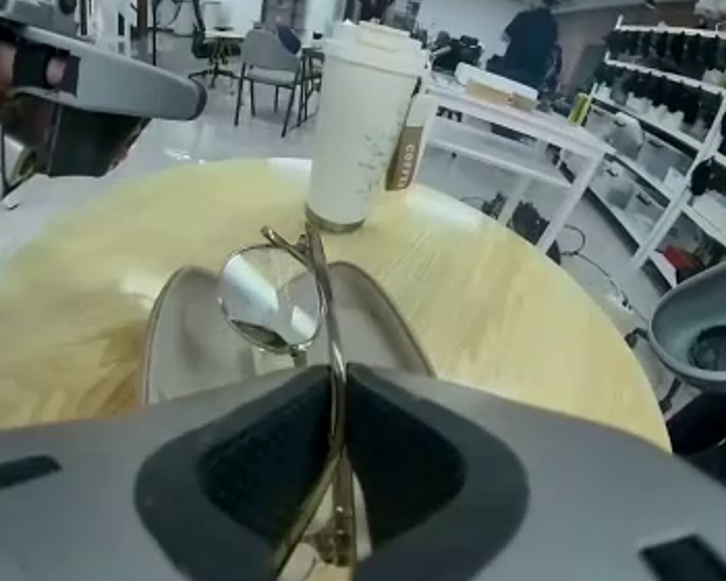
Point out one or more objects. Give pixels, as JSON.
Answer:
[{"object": "glasses", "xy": [276, 295]}]

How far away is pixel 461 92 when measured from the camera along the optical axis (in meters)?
0.935

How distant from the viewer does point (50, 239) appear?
20.7cm

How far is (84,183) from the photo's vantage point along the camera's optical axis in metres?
1.357

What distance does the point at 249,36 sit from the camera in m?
1.582

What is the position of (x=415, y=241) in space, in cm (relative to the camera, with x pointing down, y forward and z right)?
(-5.3, 34.4, 5.9)

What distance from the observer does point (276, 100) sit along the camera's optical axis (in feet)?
8.393

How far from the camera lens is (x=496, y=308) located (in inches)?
11.76

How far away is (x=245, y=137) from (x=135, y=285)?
230.1cm

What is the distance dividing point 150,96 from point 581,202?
3469 mm

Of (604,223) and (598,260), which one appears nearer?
(598,260)

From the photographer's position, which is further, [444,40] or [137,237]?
[444,40]

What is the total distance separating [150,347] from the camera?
0.403 feet

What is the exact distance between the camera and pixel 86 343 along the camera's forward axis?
0.171 m

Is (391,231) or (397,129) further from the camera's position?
(391,231)

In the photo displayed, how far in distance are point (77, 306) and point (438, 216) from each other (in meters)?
0.392

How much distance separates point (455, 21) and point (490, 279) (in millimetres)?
5647

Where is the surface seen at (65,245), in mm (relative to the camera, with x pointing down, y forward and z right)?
(-25, 209, -264)
